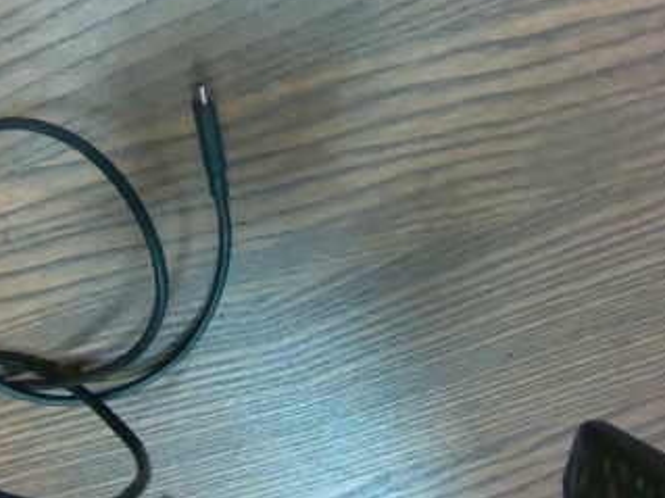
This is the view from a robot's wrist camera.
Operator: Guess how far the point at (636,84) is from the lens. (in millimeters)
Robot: 247
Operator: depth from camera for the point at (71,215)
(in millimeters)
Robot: 234
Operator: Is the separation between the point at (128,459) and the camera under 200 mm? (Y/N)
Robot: N.
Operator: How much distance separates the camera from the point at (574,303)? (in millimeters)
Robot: 271
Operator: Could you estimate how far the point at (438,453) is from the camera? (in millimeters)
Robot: 285
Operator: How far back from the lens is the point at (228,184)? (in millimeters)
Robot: 238
